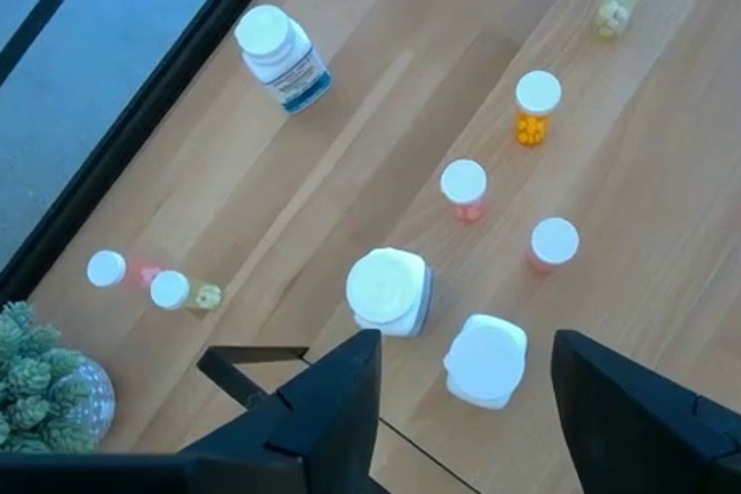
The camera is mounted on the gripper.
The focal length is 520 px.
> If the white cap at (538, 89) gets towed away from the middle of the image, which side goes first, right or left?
Right.
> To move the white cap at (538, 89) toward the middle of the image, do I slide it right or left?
Left.
